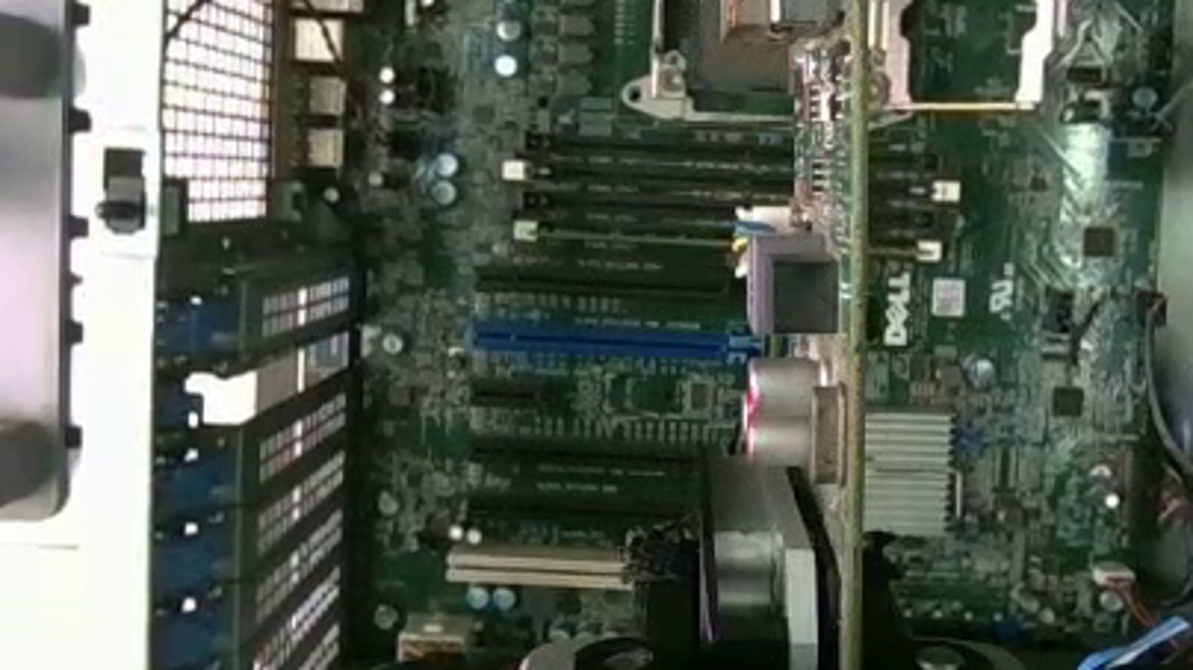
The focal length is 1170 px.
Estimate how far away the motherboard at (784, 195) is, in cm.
41.8
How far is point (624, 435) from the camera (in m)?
0.42
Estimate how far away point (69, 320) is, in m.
0.44
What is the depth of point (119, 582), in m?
0.27
